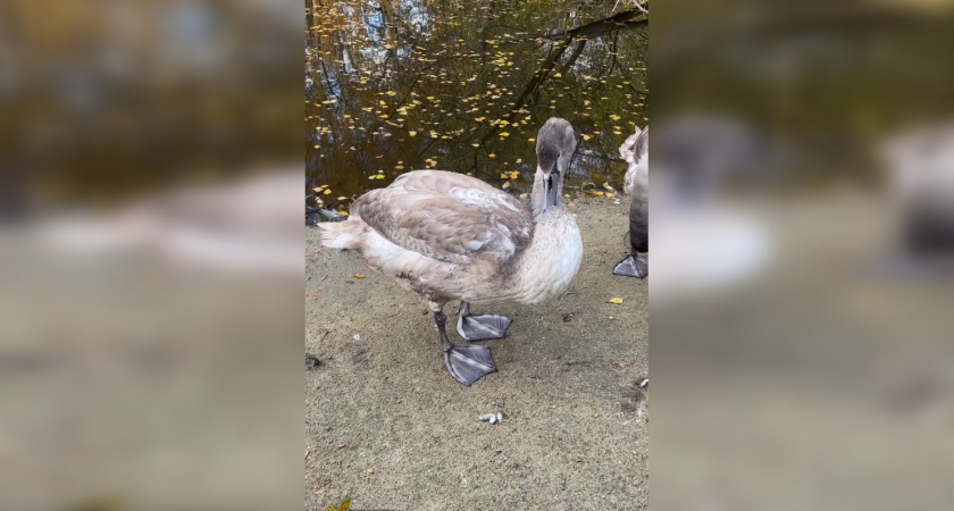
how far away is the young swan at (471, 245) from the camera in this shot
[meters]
2.16 m
